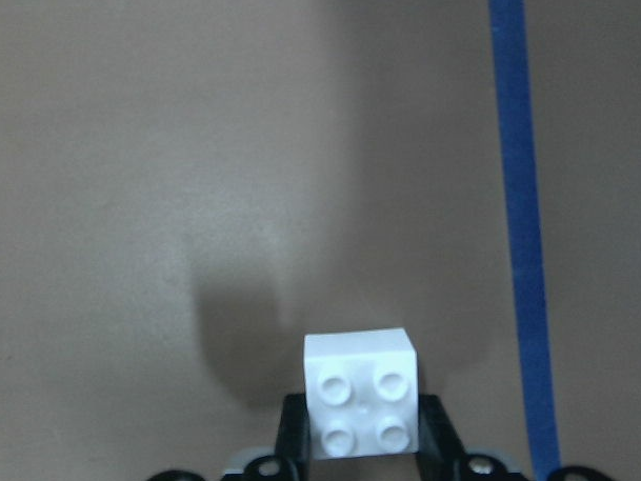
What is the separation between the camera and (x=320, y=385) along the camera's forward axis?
0.142 metres

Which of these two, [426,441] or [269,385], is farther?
[269,385]

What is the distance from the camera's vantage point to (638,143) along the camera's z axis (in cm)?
15.0

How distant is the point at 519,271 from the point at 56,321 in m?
0.150

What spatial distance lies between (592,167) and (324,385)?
4.21 inches

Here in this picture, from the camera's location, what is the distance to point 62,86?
0.474 ft

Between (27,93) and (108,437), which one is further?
(108,437)

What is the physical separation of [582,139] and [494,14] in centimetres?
4.7

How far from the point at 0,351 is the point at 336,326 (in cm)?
10.9

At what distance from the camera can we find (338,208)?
0.153 m

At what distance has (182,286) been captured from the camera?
0.514 feet

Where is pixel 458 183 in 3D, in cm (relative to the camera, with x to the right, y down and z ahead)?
(4.3, -1.8, 15.2)

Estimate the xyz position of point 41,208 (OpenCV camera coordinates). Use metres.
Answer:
(-0.086, -0.010, 0.151)

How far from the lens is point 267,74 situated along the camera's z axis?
14.5 cm

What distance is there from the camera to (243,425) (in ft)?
0.545

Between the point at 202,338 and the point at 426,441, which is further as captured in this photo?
the point at 202,338

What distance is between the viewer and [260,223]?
153mm

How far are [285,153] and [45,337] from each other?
9.8cm

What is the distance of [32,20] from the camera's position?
0.141 metres

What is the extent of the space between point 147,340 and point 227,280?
33 millimetres

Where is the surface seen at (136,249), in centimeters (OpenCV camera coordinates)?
(-5.8, 0.3, 15.4)
